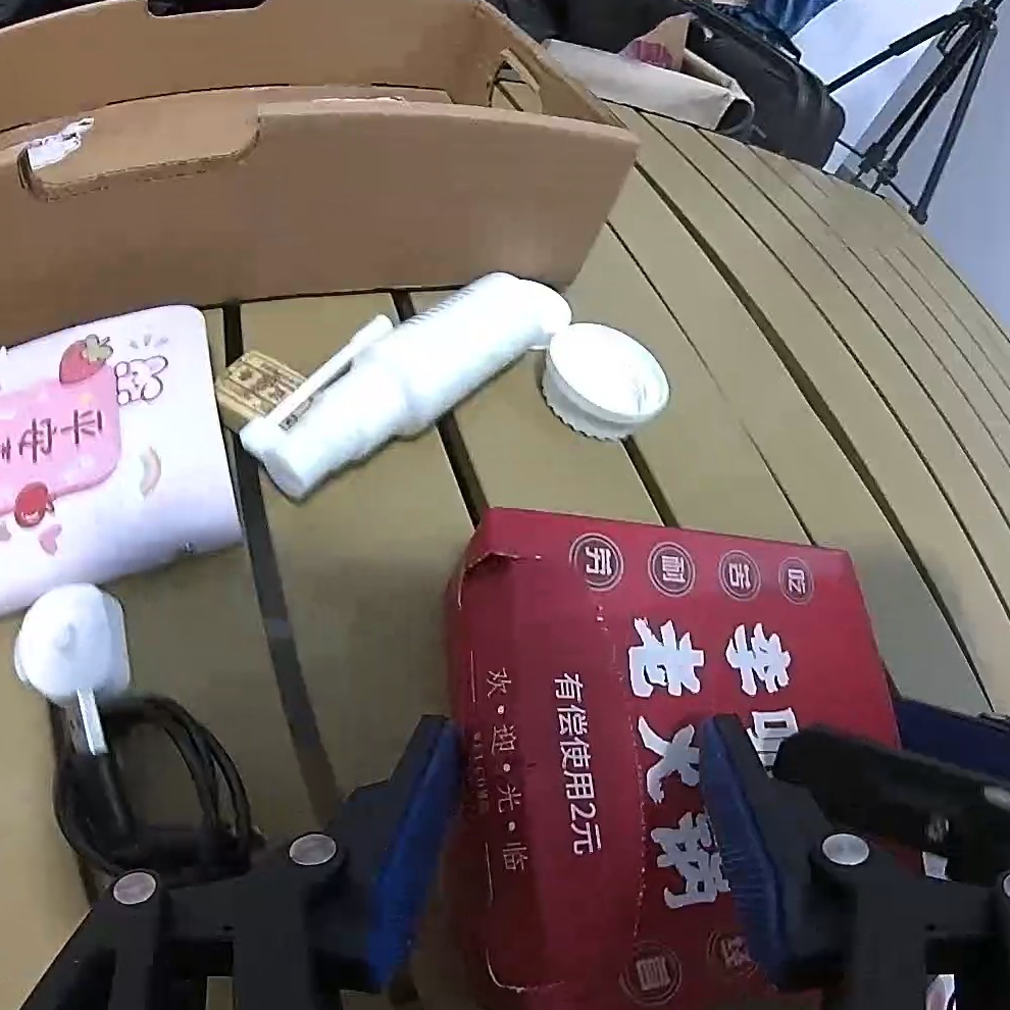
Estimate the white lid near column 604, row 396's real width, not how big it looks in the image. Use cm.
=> Around 3.9 centimetres.
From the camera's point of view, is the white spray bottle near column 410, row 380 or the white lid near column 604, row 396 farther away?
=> The white lid.
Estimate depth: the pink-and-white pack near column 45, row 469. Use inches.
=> Around 4.2 inches.
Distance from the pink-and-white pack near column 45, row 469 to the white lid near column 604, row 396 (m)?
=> Around 0.156 metres.
